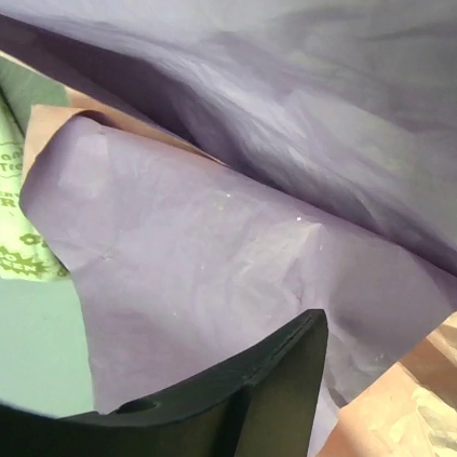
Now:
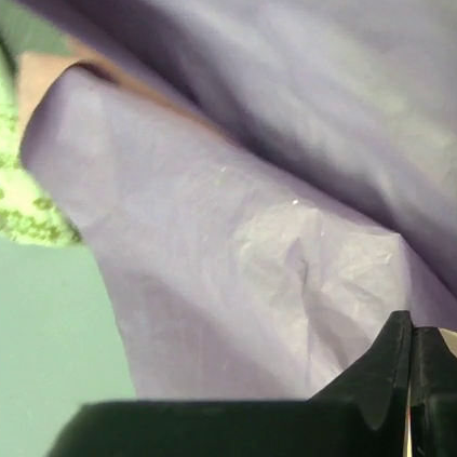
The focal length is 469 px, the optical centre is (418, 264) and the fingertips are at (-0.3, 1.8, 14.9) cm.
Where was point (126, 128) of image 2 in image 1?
[131, 168]
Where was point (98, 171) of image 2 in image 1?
[97, 212]
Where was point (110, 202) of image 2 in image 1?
[106, 243]
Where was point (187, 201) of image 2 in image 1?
[187, 230]
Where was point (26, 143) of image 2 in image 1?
[27, 188]
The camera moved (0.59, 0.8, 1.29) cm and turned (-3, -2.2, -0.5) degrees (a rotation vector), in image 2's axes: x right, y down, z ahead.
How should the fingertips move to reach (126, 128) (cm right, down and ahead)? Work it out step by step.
Match in image 1: (131, 168)
Lens distortion: small
With the camera's turn undone = (131, 168) rotated by (3, 2.2, 0.5) degrees = (153, 142)
Disparity in x = 153 − 126 = 27 px
Pixels from centre = 153 − 418 = -265 px
Depth = (focal length × move right − pixels from centre × move ahead) ÷ disparity = (469 × 0.59 − (-265) × 1.29) ÷ 27 = (276.71 − (-341.85)) ÷ 27 = 618.56 ÷ 27 = 22.9 cm
Right of the camera ≈ -14.4 cm
Down from the camera ≈ -6.7 cm
From the fingertips = (right, down, depth) − fingertips = (-14.4, -6.7, 22.9) − (-0.3, 1.8, 14.9) = (-14.1, -8.5, 8.0) cm
Is that point where the fingertips would close? no
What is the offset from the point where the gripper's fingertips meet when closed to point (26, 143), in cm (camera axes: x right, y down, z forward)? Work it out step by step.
Match in image 1: (27, 188)
Lens distortion: small
With the camera's turn undone = (27, 188) rotated by (3, 2.2, 0.5) degrees = (54, 162)
Disparity in x = 54 − 26 = 28 px
Pixels from centre = 54 − 418 = -364 px
Depth = (focal length × move right − pixels from centre × move ahead) ÷ disparity = (469 × 0.59 − (-364) × 1.29) ÷ 28 = (276.71 − (-469.56)) ÷ 28 = 746.27 ÷ 28 = 26.7 cm
Right of the camera ≈ -22.7 cm
Down from the camera ≈ -7.0 cm
From the fingertips = (right, down, depth) − fingertips = (-22.7, -7.0, 26.7) − (-0.3, 1.8, 14.9) = (-22.4, -8.8, 11.8) cm
Is that point where the fingertips would close? no
